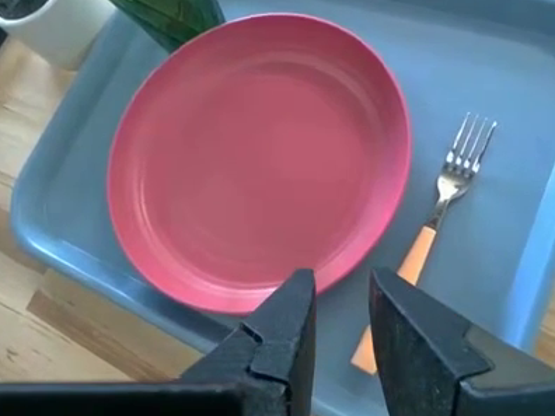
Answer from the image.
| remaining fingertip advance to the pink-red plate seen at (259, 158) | 281 mm. |
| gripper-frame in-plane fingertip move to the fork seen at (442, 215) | Right by 91 mm, down by 67 mm. |
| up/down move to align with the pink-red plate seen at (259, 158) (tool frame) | Down by 40 mm. |
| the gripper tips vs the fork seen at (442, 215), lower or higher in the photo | Lower. |
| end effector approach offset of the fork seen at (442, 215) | 218 mm. |
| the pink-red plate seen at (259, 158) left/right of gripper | Left. |
